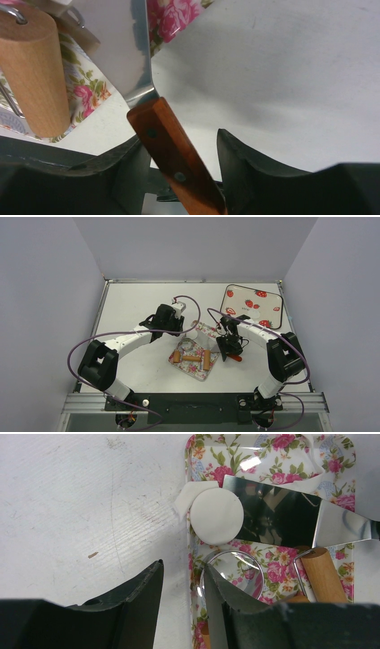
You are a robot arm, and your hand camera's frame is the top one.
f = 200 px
What's the spatial distance between the point at (60, 102) and the spatula handle at (174, 152)?
Answer:
10.0 centimeters.
Depth of the point at (173, 58) minus depth of the point at (190, 183)?
Answer:
2.4 centimeters.
In this image, which is closer: the spatula handle at (174, 152) or the point at (212, 108)?
Answer:
The spatula handle at (174, 152).
How far is the point at (46, 145) from me, looking through this camera?
Answer:
26.0 centimeters.
Looking at this photo, what's the depth of the point at (314, 52)?
Answer:
11.6 centimeters.
What's the z-distance of the point at (169, 98) from the camera?
Answer:
16.1 centimeters.
camera to the point at (60, 102) distance pls
Answer:
14.1 centimeters.
